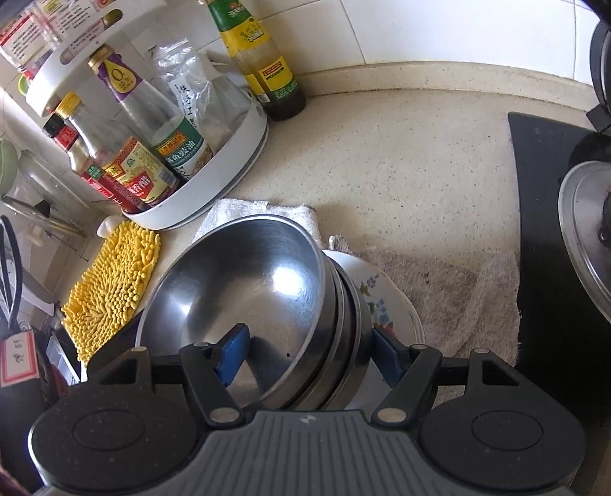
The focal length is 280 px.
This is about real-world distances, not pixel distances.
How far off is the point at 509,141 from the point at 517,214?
0.108 metres

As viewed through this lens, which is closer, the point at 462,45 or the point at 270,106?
the point at 462,45

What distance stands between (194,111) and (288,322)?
0.360 m

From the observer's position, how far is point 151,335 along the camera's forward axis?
0.445 ft

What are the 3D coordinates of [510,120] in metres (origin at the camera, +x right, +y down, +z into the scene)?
(0.247, -0.173, 0.246)

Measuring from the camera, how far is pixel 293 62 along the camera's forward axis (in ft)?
1.262

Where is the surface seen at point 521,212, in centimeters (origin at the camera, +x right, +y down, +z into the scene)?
(19.3, -4.5, 20.0)

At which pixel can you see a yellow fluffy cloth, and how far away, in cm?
(111, 290), 38.4 cm

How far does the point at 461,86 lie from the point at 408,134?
0.447 feet

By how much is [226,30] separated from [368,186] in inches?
11.55

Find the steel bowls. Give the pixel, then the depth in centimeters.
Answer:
(244, 290), 16.3 centimeters

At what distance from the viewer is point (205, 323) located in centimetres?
15.9

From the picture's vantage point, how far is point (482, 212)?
0.732 feet

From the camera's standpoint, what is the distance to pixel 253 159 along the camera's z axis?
38.6cm

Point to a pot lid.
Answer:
[584,237]

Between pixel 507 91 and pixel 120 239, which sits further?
pixel 120 239

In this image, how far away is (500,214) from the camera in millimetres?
214

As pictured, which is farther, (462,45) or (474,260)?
(462,45)

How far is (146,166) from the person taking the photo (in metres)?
0.306

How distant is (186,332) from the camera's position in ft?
0.507

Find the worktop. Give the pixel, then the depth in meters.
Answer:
(401,153), 0.293 meters

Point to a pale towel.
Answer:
[458, 282]
